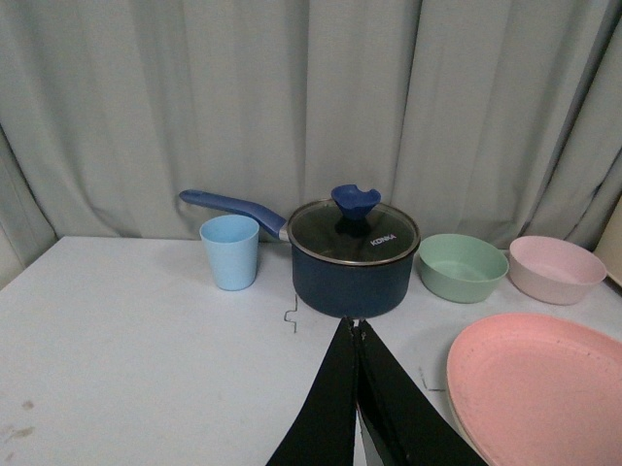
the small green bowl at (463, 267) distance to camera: 58.4 cm.
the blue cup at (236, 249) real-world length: 10.4 cm.
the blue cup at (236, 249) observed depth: 49.4 cm.
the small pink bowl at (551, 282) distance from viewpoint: 49.9 cm.
